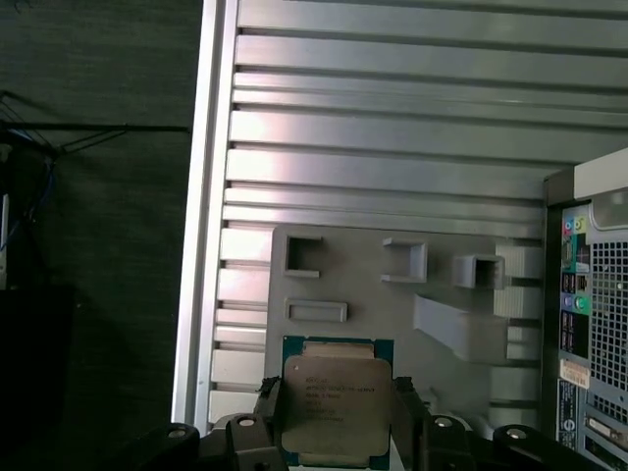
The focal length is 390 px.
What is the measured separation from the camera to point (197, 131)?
1.283ft

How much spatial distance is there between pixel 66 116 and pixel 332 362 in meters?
1.47

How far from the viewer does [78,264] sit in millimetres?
1234

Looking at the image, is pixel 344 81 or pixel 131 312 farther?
pixel 131 312

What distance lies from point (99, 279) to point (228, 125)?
3.456 feet

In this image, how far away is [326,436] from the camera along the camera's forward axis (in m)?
0.15

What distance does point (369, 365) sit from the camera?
154 millimetres

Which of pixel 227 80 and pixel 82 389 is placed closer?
pixel 227 80

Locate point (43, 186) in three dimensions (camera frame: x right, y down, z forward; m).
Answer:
(-0.833, -0.163, 1.195)

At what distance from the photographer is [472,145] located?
38.9 cm

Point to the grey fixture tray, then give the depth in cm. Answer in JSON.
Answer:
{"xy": [373, 294], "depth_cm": 37.5}

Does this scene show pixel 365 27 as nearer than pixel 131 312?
Yes

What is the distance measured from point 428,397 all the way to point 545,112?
11.97 inches

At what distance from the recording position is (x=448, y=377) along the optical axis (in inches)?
14.64

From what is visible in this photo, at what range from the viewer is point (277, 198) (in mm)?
389

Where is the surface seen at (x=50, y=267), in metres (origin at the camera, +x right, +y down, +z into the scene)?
(-0.837, 0.089, 1.233)

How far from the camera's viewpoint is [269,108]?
0.40 m

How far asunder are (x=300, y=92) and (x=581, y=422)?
400mm
